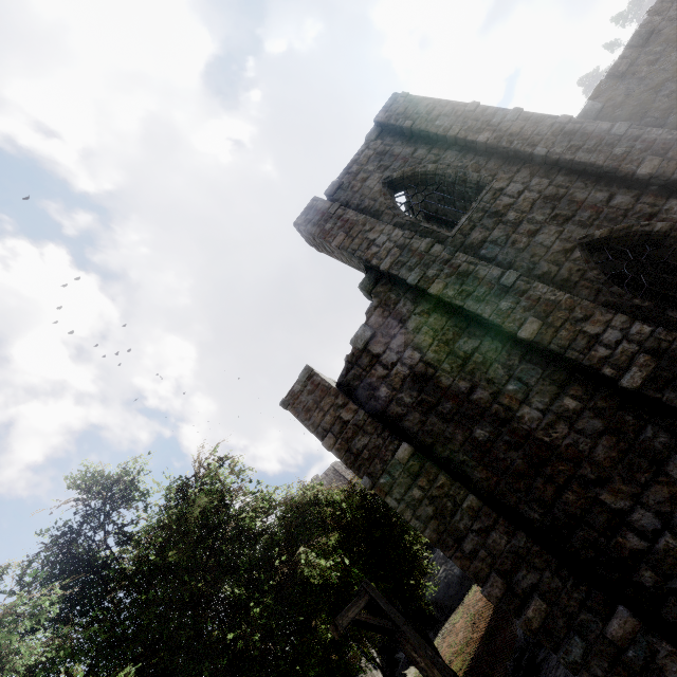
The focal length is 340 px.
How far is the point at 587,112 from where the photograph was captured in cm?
906

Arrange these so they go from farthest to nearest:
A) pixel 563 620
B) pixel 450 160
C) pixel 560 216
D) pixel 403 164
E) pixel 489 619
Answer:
1. pixel 489 619
2. pixel 403 164
3. pixel 450 160
4. pixel 560 216
5. pixel 563 620

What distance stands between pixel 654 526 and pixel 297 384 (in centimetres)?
780

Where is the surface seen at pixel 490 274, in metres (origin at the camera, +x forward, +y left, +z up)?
(8.22, -3.69, 1.55)

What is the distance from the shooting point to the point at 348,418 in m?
8.46

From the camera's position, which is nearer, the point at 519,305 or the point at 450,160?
the point at 519,305

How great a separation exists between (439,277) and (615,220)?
13.4 feet

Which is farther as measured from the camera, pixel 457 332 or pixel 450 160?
pixel 450 160

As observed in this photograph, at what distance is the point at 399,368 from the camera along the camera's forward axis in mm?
8664

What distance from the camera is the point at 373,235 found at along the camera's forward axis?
10086 mm

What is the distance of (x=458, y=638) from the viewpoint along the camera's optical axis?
2131 cm

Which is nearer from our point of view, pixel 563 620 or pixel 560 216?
pixel 563 620

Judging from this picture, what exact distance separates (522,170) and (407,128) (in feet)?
13.3

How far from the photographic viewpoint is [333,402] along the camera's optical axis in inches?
346

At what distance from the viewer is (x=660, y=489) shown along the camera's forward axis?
6.05 m

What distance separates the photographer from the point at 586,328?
704 centimetres

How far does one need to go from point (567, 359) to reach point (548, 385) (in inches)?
26.4

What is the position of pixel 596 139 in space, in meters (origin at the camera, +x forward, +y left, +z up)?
(8.42, -6.41, 4.96)

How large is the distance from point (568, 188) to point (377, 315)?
576 cm

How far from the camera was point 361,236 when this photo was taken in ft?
33.7

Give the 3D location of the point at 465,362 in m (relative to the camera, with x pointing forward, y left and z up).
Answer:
(8.08, -3.04, -0.57)

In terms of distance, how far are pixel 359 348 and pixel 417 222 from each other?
4.17 meters

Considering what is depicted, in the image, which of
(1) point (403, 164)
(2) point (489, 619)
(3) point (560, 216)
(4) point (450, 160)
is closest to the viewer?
(3) point (560, 216)
